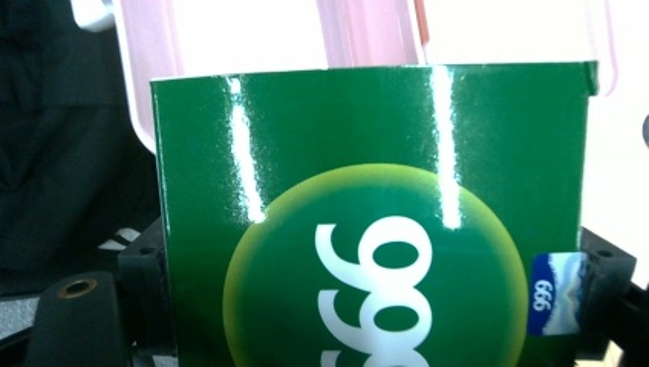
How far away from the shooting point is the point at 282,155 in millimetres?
61

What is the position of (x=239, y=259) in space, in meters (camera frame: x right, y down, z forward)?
(-0.016, 0.015, 0.064)

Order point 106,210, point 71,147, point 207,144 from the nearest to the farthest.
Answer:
point 207,144
point 71,147
point 106,210

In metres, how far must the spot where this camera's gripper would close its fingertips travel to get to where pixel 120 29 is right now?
0.146

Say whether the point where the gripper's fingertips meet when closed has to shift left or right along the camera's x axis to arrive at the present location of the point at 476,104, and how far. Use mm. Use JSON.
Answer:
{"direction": "right", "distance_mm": 19}

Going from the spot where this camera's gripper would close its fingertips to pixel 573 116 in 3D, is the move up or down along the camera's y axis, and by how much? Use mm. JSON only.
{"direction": "up", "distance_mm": 19}

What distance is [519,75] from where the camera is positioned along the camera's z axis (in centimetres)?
5.9

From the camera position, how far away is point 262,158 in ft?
0.201

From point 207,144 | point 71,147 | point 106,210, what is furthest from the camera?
point 106,210

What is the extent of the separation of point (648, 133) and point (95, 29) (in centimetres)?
52.2

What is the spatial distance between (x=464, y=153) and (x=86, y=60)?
0.321 m

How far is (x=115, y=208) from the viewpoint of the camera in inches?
14.20

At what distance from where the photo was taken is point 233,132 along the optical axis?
0.199 ft

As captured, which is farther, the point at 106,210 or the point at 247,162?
the point at 106,210

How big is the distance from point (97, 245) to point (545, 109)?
47.4 cm

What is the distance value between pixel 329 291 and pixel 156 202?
371mm

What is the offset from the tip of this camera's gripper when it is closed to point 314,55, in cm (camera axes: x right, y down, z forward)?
(-1.7, -12.3, 19.2)

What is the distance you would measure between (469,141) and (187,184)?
53 mm

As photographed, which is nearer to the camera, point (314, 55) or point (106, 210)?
point (314, 55)

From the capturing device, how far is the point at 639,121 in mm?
366

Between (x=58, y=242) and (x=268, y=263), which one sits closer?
(x=268, y=263)

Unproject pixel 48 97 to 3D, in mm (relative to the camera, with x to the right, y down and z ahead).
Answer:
(-228, -71, 273)

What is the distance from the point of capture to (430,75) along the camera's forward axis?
59 millimetres

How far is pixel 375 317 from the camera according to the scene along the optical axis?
2.58 inches

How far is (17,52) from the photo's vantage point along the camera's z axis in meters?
0.287

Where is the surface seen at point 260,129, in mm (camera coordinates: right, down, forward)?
(-11, -10, 60)
